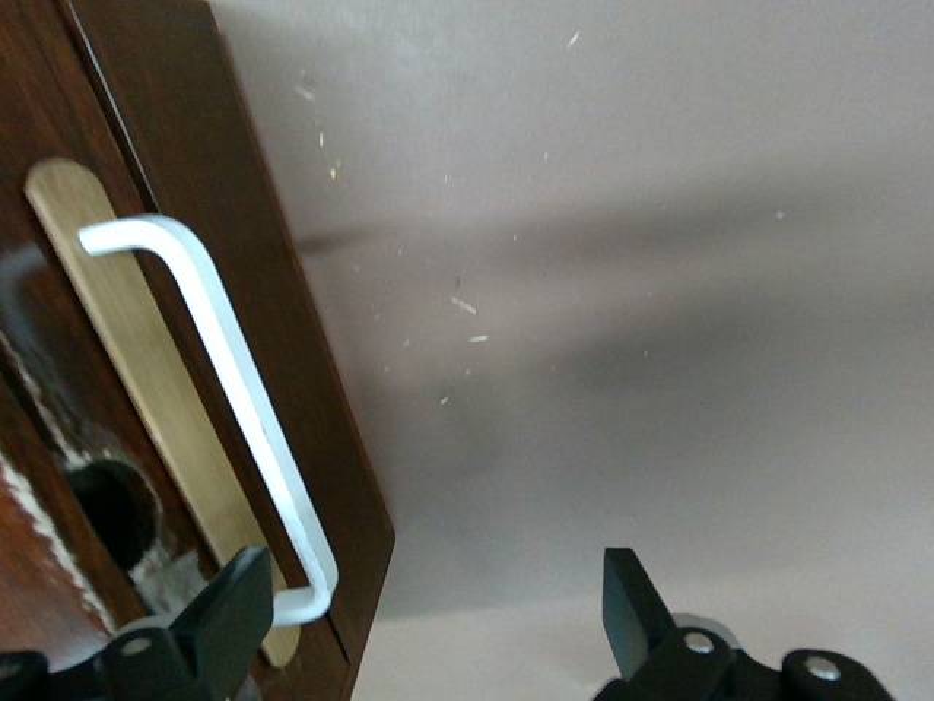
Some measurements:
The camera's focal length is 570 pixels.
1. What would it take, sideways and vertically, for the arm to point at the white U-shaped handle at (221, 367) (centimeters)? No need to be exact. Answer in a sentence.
7 centimetres to the left and 6 centimetres up should do it.
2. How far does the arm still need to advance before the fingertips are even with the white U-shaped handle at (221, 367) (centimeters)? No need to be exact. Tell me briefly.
Around 3 centimetres to go.
